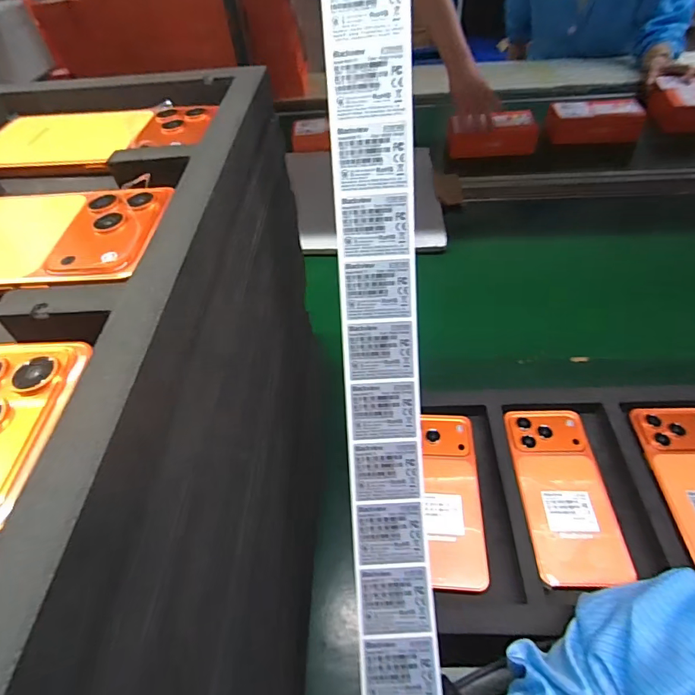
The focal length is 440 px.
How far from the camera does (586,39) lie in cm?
139.5

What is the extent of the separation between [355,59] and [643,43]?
1.50 m

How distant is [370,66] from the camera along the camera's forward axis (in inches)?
9.16

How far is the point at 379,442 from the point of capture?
272 millimetres

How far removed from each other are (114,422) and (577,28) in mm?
1810

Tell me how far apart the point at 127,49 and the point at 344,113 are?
1398 mm

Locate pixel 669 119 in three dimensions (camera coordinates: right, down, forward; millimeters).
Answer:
(714, -506, 971)

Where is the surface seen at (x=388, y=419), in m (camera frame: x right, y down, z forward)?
(0.026, 0.045, 0.271)

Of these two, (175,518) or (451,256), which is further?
(451,256)

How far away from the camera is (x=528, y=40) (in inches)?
62.02

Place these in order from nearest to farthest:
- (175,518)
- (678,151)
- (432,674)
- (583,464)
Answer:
(175,518) → (432,674) → (583,464) → (678,151)

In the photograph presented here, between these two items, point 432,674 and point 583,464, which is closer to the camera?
point 432,674

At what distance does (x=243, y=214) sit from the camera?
25.8cm

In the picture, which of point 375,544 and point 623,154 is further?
point 623,154

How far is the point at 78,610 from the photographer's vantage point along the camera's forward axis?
11.2cm

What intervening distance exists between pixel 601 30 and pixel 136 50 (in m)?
1.40

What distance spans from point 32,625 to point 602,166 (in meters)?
1.23

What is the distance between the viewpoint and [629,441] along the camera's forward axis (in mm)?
430

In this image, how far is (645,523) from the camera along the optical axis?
1.233 ft

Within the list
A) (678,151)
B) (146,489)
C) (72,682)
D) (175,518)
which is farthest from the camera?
(678,151)

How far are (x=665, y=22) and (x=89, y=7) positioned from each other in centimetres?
160.8

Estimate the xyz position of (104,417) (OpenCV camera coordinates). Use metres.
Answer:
(-0.073, 0.021, 0.132)

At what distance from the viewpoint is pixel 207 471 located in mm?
191
